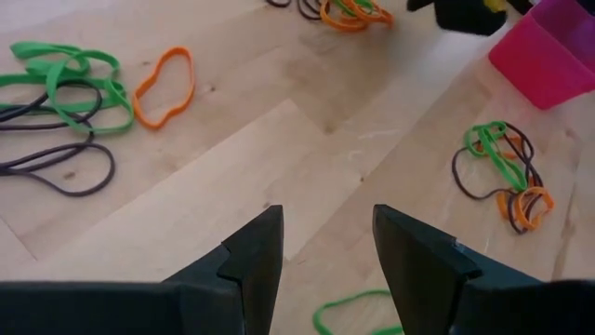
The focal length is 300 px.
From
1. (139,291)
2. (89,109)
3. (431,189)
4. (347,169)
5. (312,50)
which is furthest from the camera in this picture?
(312,50)

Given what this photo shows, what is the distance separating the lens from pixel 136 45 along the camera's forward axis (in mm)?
227

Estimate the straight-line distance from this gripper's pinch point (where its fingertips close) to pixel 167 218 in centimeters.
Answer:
11.6

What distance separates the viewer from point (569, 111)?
1.432 ft

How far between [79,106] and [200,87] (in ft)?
0.26

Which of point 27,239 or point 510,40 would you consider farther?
point 510,40

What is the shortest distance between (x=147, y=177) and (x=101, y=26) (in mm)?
128

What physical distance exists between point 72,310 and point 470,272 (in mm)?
67

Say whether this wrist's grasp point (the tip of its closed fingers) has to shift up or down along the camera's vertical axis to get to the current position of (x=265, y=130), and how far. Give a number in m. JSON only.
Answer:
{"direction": "up", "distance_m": 0.050}

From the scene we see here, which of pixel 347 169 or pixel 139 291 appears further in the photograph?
pixel 347 169

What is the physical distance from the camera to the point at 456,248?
7.2 centimetres

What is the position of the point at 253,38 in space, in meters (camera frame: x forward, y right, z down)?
(0.273, -0.042, -0.120)

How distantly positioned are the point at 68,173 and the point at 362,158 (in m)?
0.21

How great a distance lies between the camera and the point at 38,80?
187 mm

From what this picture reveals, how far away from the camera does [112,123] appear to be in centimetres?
19.5

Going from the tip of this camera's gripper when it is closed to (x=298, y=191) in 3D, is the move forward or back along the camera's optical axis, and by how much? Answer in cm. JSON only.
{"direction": "forward", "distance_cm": 11.2}

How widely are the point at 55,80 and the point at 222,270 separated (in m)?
0.18

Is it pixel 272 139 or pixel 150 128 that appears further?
pixel 272 139

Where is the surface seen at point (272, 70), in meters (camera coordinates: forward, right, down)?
(0.264, -0.024, -0.088)

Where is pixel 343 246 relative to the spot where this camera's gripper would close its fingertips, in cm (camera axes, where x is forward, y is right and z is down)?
(10.6, 2.1, 3.5)

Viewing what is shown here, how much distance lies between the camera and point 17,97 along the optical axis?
181 millimetres

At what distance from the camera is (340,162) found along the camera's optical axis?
247mm

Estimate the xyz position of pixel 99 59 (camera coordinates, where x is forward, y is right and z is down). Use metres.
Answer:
(0.206, -0.138, -0.077)

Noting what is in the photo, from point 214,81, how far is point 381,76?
174 mm

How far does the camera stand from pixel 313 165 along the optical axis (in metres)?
0.24

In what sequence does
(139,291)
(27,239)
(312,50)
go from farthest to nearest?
(312,50)
(27,239)
(139,291)

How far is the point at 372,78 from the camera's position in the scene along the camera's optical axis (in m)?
0.31
